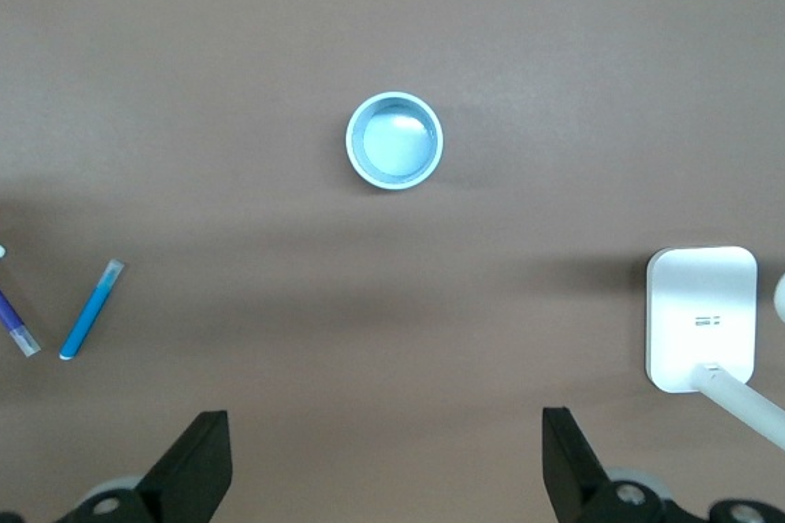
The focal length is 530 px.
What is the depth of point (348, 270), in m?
0.611
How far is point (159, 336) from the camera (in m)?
0.623
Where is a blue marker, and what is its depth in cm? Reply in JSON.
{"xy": [95, 304], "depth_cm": 60.4}
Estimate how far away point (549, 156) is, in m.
0.592
